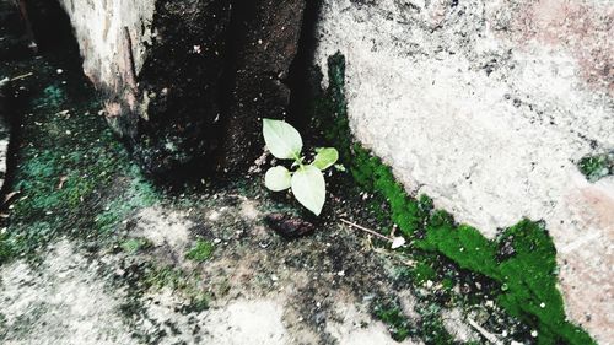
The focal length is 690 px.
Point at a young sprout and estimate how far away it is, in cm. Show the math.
Location: (302, 171)
Edges: (268, 119), (322, 206)
Apparent span = √((322 - 268)² + (206 - 119)²) = 102 px
True span ≈ 4.9 cm
Depth = focal length × true span / apparent span = 690 × 4.9 / 102 = 33.1 cm
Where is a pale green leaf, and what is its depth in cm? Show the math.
Location: (310, 188)
Edges: (303, 166), (318, 215)
Apparent span = √((318 - 303)² + (215 - 166)²) = 51 px
True span ≈ 2.4 cm
Depth = focal length × true span / apparent span = 690 × 2.4 / 51 = 32.5 cm
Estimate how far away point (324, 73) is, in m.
0.340
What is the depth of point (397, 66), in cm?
30.3
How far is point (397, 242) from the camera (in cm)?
32.2
